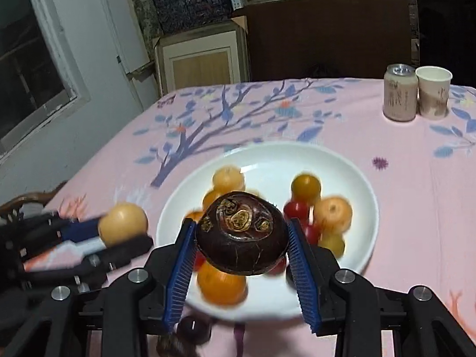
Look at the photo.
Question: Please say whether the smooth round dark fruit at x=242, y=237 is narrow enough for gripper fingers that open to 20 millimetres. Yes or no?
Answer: no

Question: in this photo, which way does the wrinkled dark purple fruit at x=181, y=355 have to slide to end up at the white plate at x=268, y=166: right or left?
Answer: right

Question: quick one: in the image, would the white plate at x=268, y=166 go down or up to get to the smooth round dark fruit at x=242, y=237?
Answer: down

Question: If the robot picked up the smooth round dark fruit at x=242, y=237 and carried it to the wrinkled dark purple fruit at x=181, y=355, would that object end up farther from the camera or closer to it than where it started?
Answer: farther

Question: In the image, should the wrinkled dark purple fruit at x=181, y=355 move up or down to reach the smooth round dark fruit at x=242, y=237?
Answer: up

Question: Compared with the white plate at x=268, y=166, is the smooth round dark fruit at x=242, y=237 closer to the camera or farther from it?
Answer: closer

